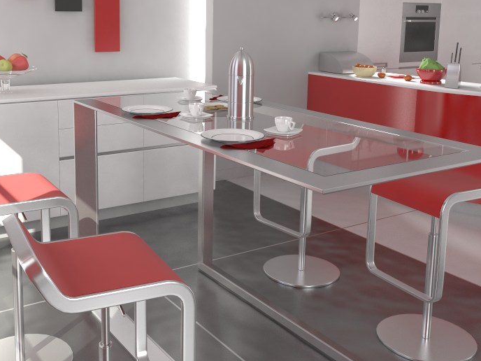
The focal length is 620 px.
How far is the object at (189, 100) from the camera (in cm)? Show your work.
Edges: (178, 100), (204, 99)
True size: about 12.3 cm
Size in the image = sqrt((204 - 178)^2 + (100 - 99)^2) = 26 px
Depth = focal length * true size / size in the image = 620 * 12.3 / 26 = 293.3 cm
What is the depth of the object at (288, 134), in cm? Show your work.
Edges: (263, 129), (300, 132)
True size: about 13.2 cm
Size in the image = sqrt((300 - 263)^2 + (132 - 129)^2) = 37 px
Depth = focal length * true size / size in the image = 620 * 13.2 / 37 = 221.2 cm
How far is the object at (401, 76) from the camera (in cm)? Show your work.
Edges: (386, 75), (419, 77)
True size: about 27.4 cm
Size in the image = sqrt((419 - 386)^2 + (77 - 75)^2) = 33 px
Depth = focal length * true size / size in the image = 620 * 27.4 / 33 = 514.8 cm
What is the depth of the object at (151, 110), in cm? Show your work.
Edges: (122, 109), (173, 109)
True size: about 21.5 cm
Size in the image = 173 - 122 = 51 px
Depth = focal length * true size / size in the image = 620 * 21.5 / 51 = 261.4 cm
